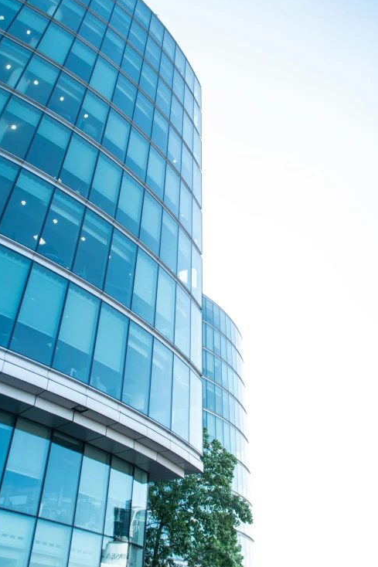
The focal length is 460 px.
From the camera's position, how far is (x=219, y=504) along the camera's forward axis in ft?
74.4

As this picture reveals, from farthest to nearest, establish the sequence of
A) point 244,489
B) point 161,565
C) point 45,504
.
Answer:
point 244,489, point 161,565, point 45,504

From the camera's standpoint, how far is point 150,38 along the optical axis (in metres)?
29.1

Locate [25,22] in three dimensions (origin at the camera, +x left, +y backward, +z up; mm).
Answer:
(7045, -20053, 11303)

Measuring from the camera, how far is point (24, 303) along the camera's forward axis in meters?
14.4

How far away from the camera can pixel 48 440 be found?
14947 mm

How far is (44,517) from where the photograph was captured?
13.7 metres

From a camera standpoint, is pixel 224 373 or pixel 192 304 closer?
pixel 192 304

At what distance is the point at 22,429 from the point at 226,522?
1283cm

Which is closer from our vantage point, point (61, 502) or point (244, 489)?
point (61, 502)

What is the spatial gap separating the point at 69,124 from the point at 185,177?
374 inches

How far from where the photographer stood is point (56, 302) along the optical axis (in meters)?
15.4

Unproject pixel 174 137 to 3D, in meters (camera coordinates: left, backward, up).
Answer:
(0.86, -27.17, 8.53)

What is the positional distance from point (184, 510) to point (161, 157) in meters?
17.5

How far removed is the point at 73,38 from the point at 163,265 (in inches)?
456

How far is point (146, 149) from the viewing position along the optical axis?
2349cm

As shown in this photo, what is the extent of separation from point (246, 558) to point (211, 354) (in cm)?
1945

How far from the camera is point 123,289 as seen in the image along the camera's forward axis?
60.3 feet

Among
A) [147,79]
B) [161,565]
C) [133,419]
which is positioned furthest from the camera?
[147,79]

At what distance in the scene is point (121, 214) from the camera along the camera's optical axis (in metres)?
19.8

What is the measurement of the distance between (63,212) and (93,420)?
7482 millimetres

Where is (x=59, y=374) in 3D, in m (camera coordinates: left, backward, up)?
(4.03, -14.45, -2.82)

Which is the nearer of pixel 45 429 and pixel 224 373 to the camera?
pixel 45 429
